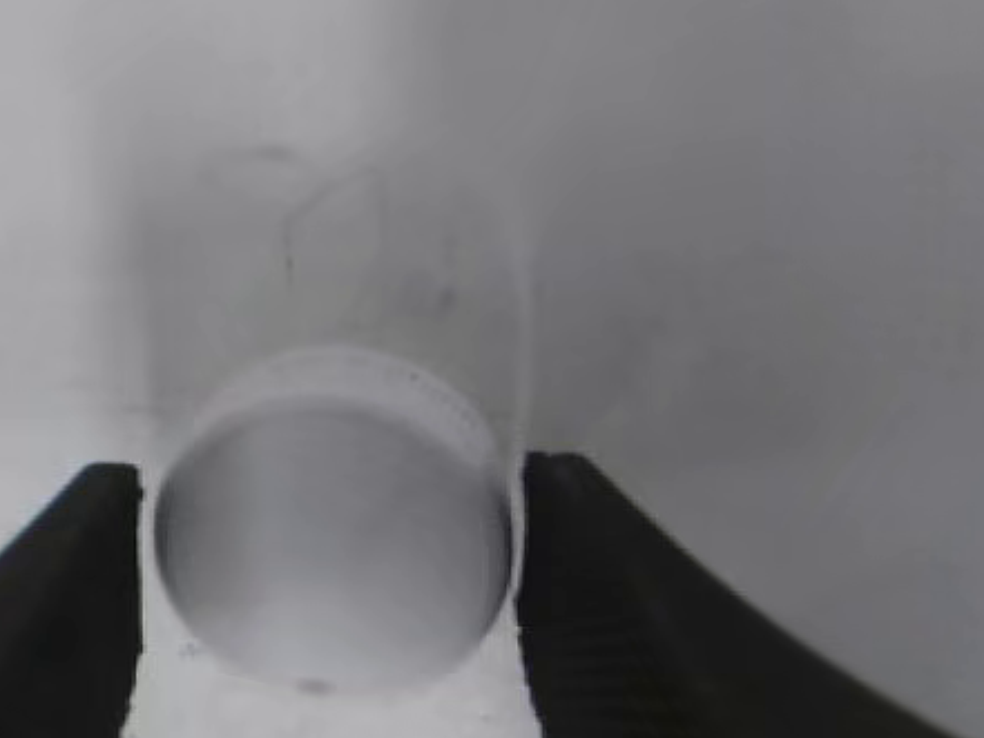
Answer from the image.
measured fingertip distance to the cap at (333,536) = 0.9 centimetres
